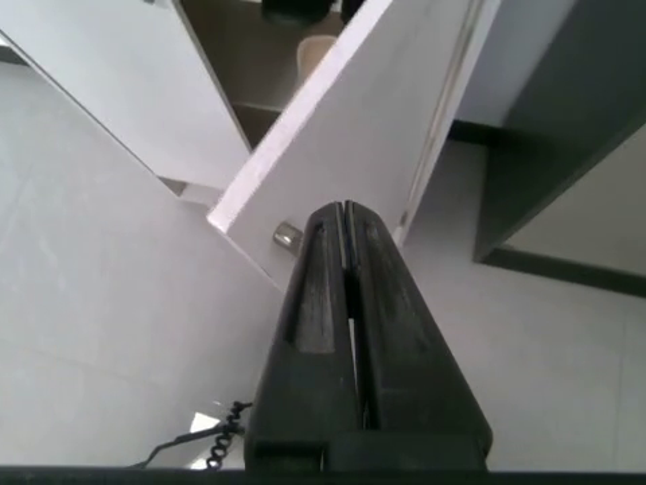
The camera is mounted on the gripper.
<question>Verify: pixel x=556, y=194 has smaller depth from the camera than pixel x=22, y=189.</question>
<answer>Yes</answer>
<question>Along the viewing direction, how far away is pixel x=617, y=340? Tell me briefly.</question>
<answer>I'd say 40.7 in.</answer>
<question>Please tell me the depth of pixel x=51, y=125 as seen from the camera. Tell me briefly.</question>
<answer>Around 48.7 in.</answer>
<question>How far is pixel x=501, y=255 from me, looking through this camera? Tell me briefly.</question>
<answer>39.4 in from the camera.</answer>
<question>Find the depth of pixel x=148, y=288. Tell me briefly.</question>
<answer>Its depth is about 44.8 in.</answer>
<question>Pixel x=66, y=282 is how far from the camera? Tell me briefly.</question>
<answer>Somewhere near 45.9 in.</answer>
